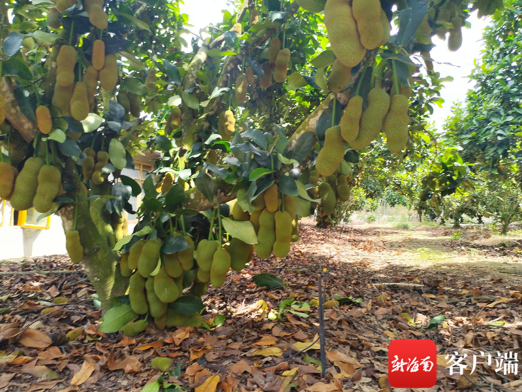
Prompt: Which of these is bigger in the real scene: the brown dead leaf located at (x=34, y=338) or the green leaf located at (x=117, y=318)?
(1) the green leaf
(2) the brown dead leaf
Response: 1

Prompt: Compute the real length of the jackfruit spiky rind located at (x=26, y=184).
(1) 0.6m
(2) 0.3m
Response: 2

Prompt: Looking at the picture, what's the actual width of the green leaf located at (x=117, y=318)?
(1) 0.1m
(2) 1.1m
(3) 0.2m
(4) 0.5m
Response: 1

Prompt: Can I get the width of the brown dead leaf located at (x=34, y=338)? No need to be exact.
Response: 0.1m.

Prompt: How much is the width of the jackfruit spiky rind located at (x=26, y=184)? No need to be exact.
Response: 0.1m.

